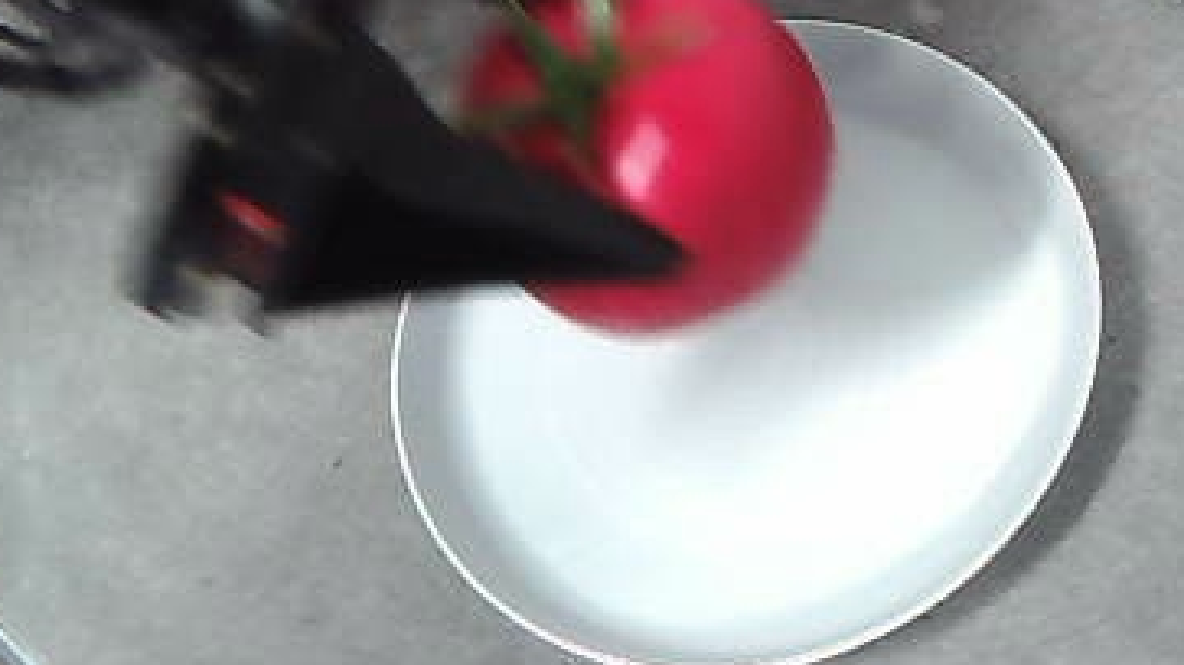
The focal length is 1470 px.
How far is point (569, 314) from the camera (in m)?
0.316
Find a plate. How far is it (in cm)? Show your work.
Pixel: (742, 493)
Endpoints: (480, 592), (1061, 170)
Size in pixels = sqrt((1061 - 480)**2 + (592 - 170)**2) = 718 px
True size ~ 18.0 cm
Distance = focal length * true size / size in pixels = 1470 * 18.0 / 718 = 36.9 cm
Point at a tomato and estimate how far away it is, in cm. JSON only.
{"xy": [653, 86], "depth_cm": 28.6}
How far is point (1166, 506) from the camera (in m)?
0.343
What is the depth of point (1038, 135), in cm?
37.1
